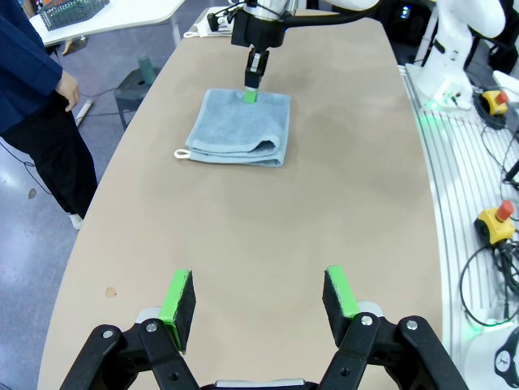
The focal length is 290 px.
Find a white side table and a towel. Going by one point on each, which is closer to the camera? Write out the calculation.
White side table: pixel (130, 13), depth ≈ 91.9 cm
Towel: pixel (240, 129), depth ≈ 53.9 cm
Comparison: 53.9 < 91.9
Closer to the camera: towel
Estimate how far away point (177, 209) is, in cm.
45.9
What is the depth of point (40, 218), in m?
1.463
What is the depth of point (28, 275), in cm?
127.7
